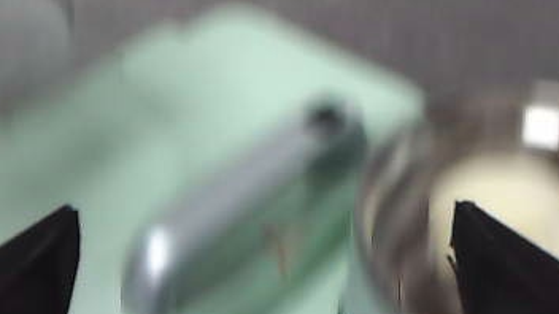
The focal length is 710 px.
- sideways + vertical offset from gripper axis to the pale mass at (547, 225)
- Right 4.1 inches, down 3.3 inches.
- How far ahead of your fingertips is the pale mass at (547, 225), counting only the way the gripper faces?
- 4.8 inches.
